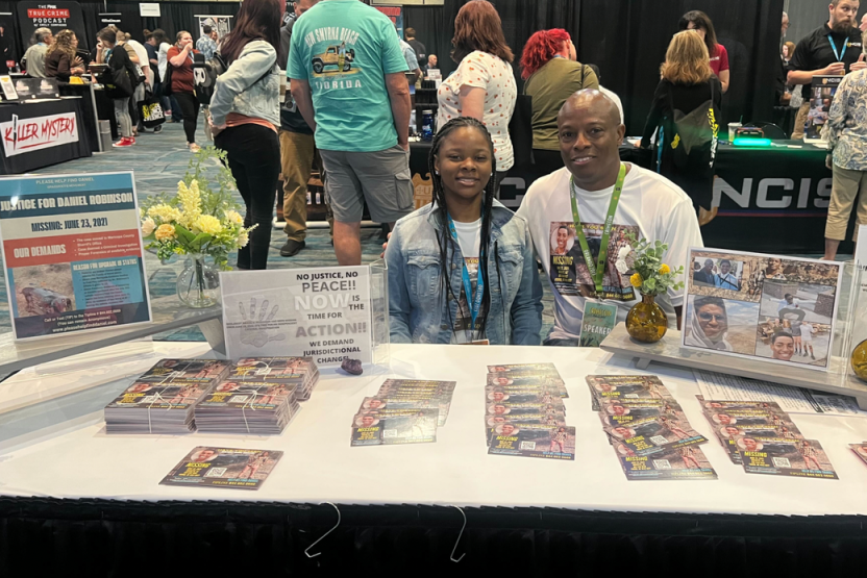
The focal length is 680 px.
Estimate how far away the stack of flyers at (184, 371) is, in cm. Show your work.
Opposite edges: (143, 373), (226, 373)
Real size ≈ 17.0 cm
Size in pixels = 226 - 143 = 83 px
Depth = focal length * real size / size in pixels = 680 * 17.0 / 83 = 139.3 cm
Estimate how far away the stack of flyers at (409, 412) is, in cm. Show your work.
Opposite edges: (353, 416), (447, 416)
Real size ≈ 18.0 cm
Size in pixels = 447 - 353 = 94 px
Depth = focal length * real size / size in pixels = 680 * 18.0 / 94 = 130.2 cm
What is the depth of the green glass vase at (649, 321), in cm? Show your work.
Opposite edges: (646, 294), (646, 343)
Real size ≈ 11.0 cm
Size in pixels = 343 - 294 = 49 px
Depth = focal length * real size / size in pixels = 680 * 11.0 / 49 = 152.7 cm
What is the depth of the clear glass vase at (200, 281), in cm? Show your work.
Opposite edges: (200, 255), (200, 308)
Real size ≈ 12.2 cm
Size in pixels = 308 - 255 = 53 px
Depth = focal length * real size / size in pixels = 680 * 12.2 / 53 = 156.5 cm
